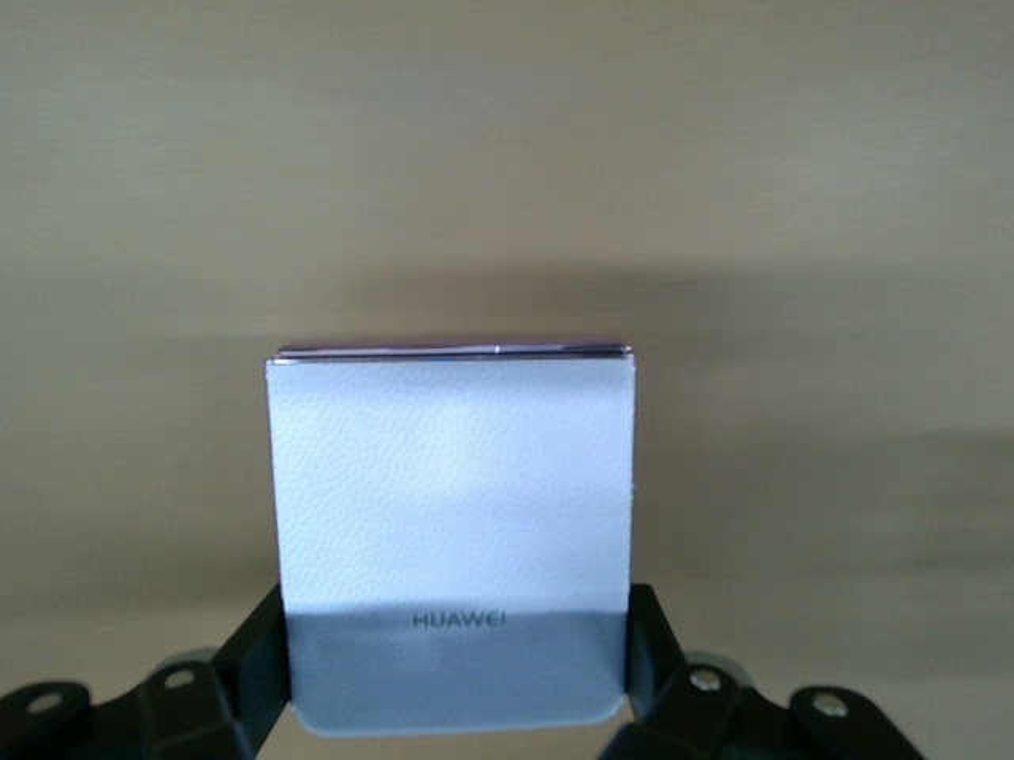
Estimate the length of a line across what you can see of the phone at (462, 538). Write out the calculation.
Physical size ~ 7.2 cm
Opposite edges: (279, 542), (629, 535)
Size in the image = sqrt((629 - 279)**2 + (542 - 535)**2) = 350 px
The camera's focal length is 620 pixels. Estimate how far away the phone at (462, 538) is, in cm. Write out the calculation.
Distance = focal length * physical size / size in the image = 620 * 7.2 / 350 = 12.8 cm
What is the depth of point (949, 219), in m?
0.196
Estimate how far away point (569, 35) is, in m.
0.175
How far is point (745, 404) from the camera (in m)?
0.206
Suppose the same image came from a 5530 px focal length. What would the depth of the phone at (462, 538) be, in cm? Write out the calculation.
Distance = focal length * physical size / size in the image = 5530 * 7.2 / 350 = 113.8 cm
